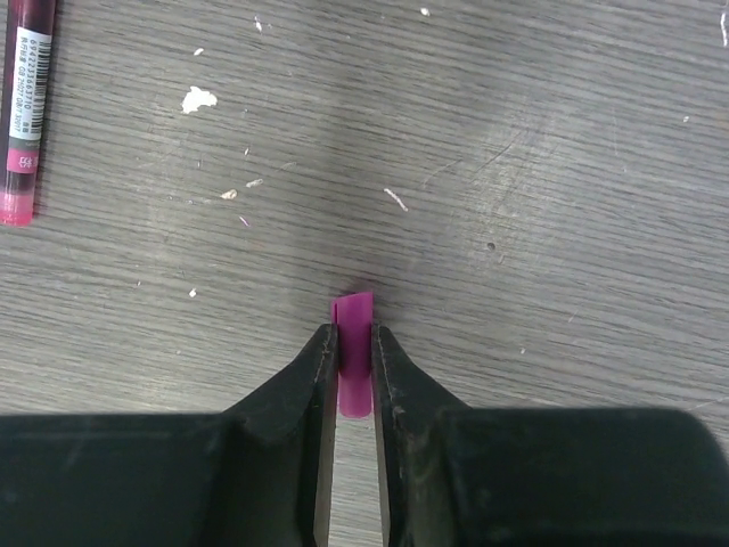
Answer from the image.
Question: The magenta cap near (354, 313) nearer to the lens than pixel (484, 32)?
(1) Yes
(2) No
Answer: (2) No

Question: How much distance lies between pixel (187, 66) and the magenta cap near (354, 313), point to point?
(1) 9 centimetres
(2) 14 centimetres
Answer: (1) 9 centimetres

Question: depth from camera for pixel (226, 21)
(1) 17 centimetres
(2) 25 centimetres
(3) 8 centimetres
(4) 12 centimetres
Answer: (4) 12 centimetres

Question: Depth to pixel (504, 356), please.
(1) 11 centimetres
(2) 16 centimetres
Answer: (2) 16 centimetres

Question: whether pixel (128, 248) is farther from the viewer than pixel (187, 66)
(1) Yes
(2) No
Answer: (1) Yes

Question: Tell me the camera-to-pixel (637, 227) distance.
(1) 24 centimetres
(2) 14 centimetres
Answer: (2) 14 centimetres

